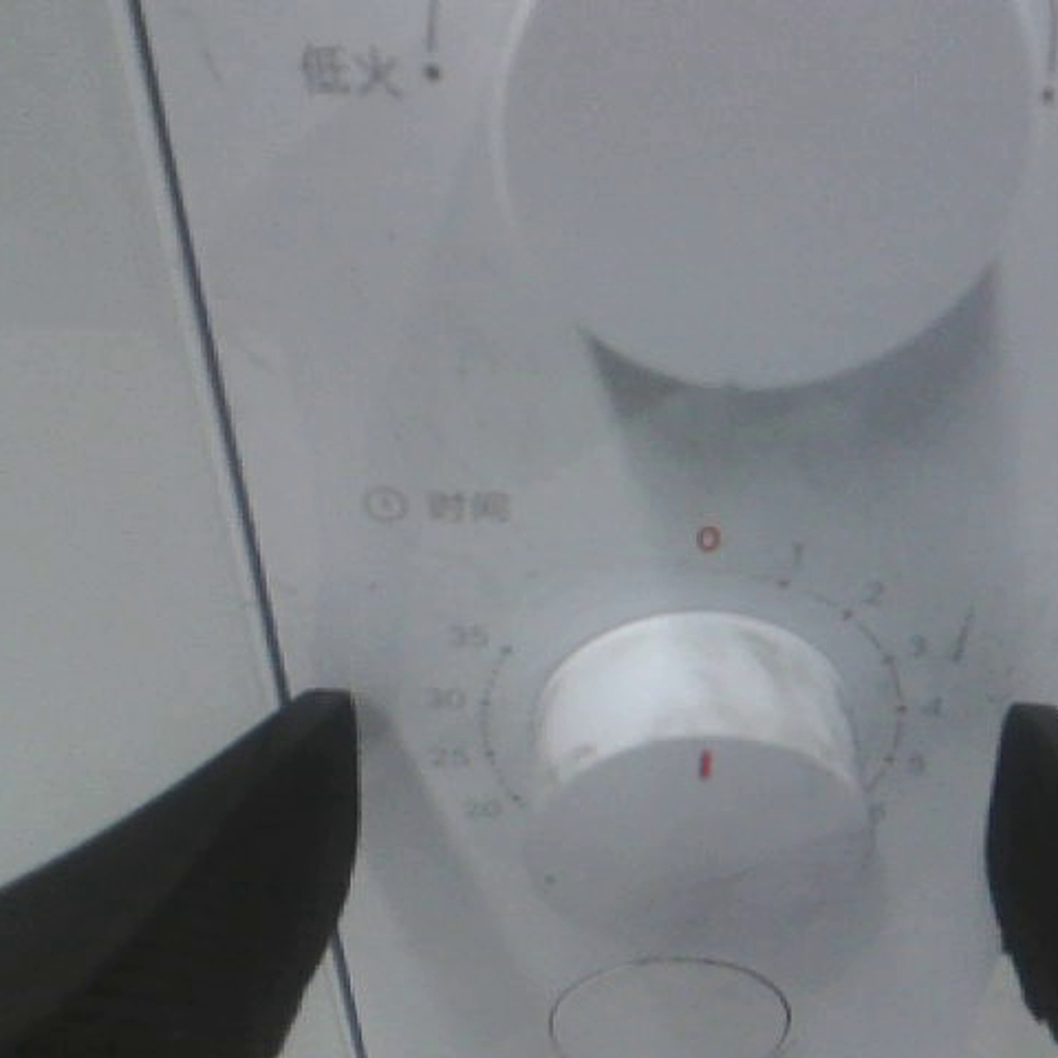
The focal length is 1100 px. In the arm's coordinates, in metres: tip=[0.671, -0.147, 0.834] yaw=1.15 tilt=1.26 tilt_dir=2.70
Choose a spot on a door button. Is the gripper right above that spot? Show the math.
Door button: pixel (668, 1021)
Going straight down, the gripper lands at: (687, 775)
Gap right in the image ≈ 0.002 m
Gap up in the image ≈ 0.003 m
Image right, in the arm's axes = (cos(yaw), sin(yaw)) = (cos(1.15), sin(1.15)) = (0.408, 0.913)
Image up, in the arm's axes = (-sin(yaw), cos(yaw)) = (-0.913, 0.408)
Move = gap right × image right + gap up × image up = 0.002 × (0.408, 0.913) + 0.003 × (-0.913, 0.408) = (-0.002, 0.003) m
New position = tip + move = (0.671, -0.147) + (-0.002, 0.003) = (0.669, -0.144) m
Distance to move = √((-0.002)² + 0.003²) = 0.004 m
Lined up (within 0.02 m)? 0.004 < 0.02, so yes
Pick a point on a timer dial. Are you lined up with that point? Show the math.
Timer dial: pixel (686, 761)
Going straight down, the gripper lands at: (687, 775)
Gap right in the image ≈ -0.001 m
Gap up in the image ≈ -0.007 m
Image right, in the arm's axes = (cos(yaw), sin(yaw)) = (cos(1.15), sin(1.15)) = (0.408, 0.913)
Image up, in the arm's axes = (-sin(yaw), cos(yaw)) = (-0.913, 0.408)
Move = gap right × image right + gap up × image up = -0.001 × (0.408, 0.913) + (-0.007) × (-0.913, 0.408) = (0.006, -0.004) m
New position = tip + move = (0.671, -0.147) + (0.006, -0.004) = (0.677, -0.151) m
Distance to move = √(0.006² + (-0.004)²) = 0.007 m
Lined up (within 0.02 m)? 0.007 < 0.02, so yes
